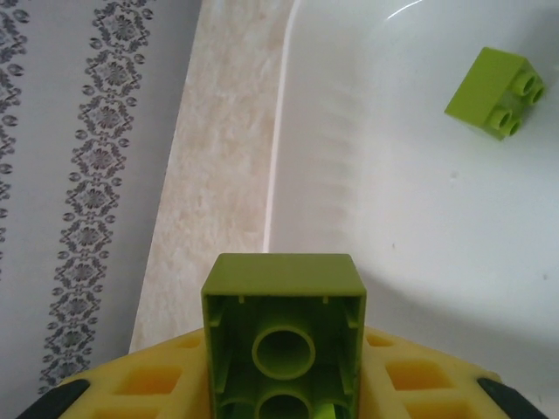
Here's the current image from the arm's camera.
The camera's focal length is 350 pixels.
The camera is 0.200 m above the table.
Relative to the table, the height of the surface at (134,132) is 0.028 m.
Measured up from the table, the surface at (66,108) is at 0.117 m.
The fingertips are 0.135 m off the table.
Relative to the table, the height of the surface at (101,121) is 0.073 m.
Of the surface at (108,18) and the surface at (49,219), the surface at (108,18) is lower.
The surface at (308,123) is 0.046 m above the table.
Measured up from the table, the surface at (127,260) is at 0.000 m.
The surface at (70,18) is 0.125 m above the table.
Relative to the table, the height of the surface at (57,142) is 0.121 m.
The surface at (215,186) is 0.000 m above the table.
